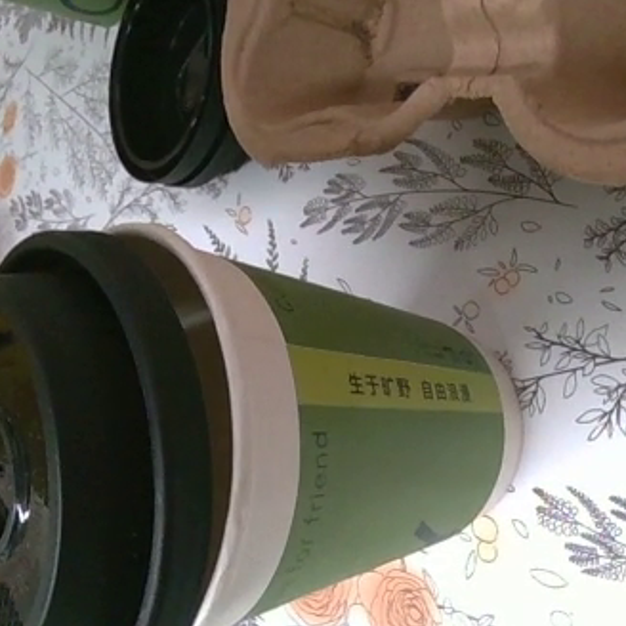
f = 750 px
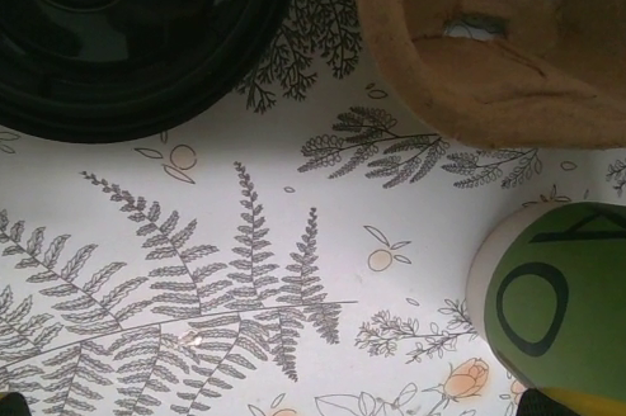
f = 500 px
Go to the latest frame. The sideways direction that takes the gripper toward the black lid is left.
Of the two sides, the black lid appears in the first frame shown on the left.
